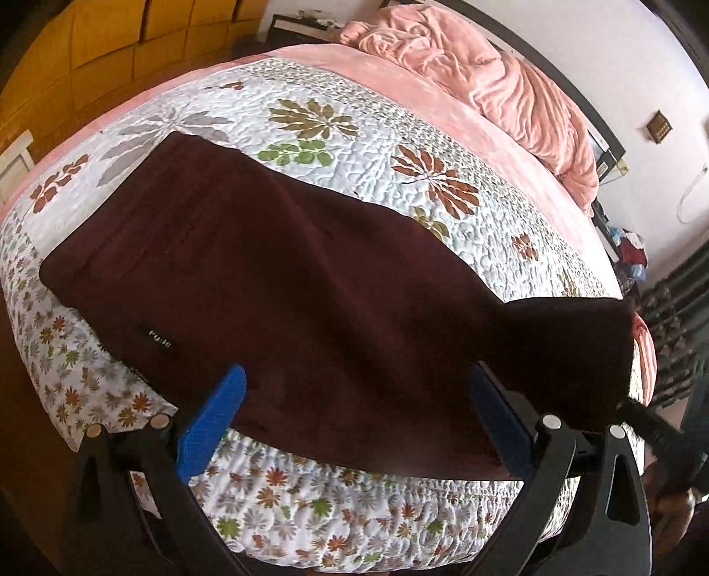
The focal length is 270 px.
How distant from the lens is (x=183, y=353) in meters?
0.142

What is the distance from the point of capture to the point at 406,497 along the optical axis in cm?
15.9

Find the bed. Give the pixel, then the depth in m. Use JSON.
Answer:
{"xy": [399, 145], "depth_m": 0.401}

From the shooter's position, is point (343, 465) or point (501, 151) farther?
point (501, 151)

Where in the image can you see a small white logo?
[159,338]

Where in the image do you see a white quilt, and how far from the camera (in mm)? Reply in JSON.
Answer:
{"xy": [309, 509], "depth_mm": 124}

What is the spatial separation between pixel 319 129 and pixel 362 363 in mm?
322

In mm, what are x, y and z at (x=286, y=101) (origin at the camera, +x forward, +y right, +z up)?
(356, -110, 301)

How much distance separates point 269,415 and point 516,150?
3.979 feet

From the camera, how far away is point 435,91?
807 millimetres

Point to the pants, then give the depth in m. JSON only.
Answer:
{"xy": [283, 283], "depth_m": 0.189}

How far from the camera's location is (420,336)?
21.8cm

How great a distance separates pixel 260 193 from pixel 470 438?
27.6 centimetres

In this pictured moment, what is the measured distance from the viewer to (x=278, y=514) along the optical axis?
11.2 centimetres

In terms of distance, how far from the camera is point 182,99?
27.9 centimetres

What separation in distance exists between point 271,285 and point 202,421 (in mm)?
125

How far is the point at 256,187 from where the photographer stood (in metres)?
0.219

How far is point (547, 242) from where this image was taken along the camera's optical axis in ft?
1.623

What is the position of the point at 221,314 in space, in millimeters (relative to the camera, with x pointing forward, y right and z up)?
(164, -88, -17)

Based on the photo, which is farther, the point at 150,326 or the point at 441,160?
the point at 441,160

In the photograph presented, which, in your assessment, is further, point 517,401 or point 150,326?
point 150,326
